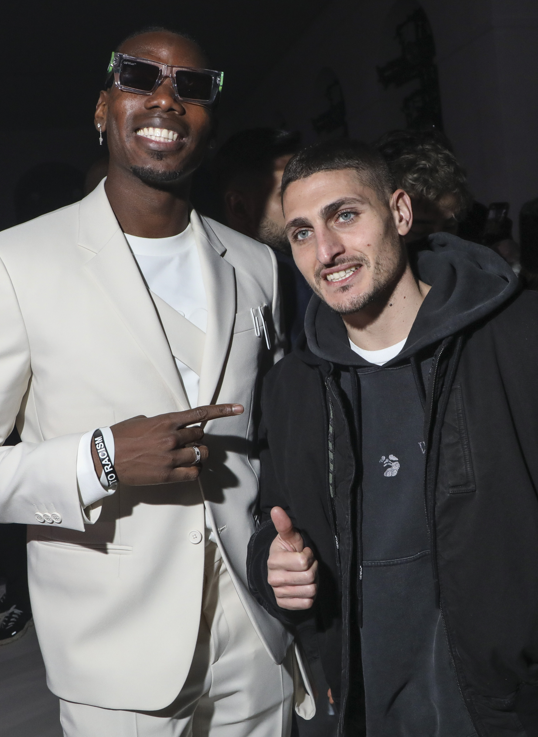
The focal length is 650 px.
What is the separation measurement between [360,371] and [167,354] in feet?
1.69

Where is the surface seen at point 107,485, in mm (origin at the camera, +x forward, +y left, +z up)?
(1493, 370, -269)

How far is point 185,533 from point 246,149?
182cm

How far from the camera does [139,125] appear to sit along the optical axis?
1.78m

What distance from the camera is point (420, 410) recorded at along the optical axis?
1.64 meters

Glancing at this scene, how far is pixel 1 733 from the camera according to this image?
124 inches

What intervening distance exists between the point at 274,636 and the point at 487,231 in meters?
3.28

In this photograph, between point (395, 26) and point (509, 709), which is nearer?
point (509, 709)

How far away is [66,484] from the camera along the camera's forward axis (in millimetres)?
1498

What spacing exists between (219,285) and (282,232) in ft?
3.17

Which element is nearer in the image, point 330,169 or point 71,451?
point 71,451

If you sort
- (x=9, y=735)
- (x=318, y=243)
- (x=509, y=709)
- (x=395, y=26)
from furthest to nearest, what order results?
(x=395, y=26)
(x=9, y=735)
(x=318, y=243)
(x=509, y=709)

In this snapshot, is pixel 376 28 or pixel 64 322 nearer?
pixel 64 322

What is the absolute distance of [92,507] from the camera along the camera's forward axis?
158cm

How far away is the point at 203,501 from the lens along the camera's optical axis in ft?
5.52

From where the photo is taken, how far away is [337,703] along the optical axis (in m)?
1.70

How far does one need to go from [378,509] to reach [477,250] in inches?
29.0

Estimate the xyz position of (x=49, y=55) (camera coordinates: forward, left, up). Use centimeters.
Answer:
(920, 310, 443)

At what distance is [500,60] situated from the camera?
19.9 feet

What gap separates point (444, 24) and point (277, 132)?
16.1 feet

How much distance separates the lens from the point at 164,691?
158cm

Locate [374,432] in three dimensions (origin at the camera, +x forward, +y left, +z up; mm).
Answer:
(1678, -273, -165)

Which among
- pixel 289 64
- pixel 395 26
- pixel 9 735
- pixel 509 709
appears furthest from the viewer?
pixel 289 64
